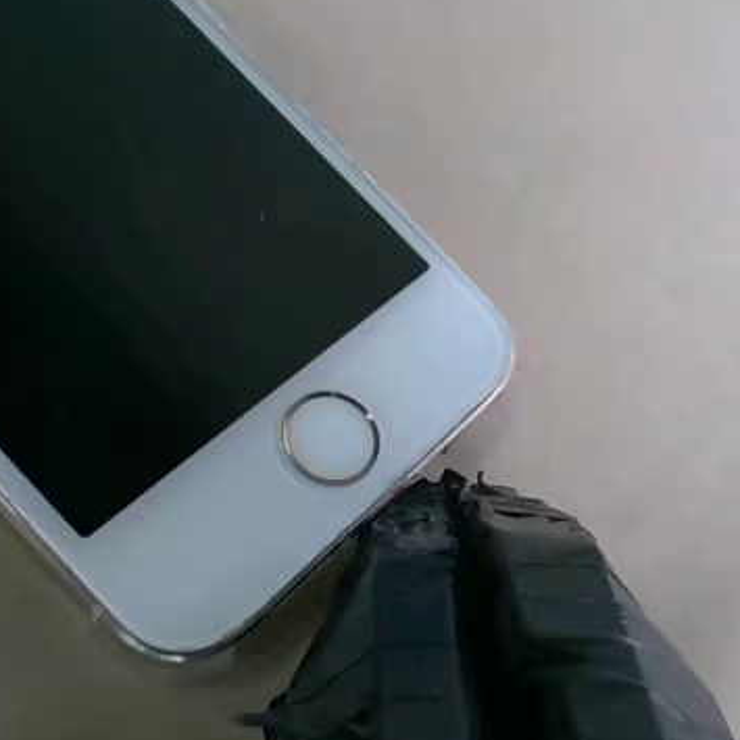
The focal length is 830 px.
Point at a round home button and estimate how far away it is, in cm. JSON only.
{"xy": [328, 432], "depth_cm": 9.1}
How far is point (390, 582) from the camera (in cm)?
7.2
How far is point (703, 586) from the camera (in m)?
0.116
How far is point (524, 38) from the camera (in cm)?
13.9
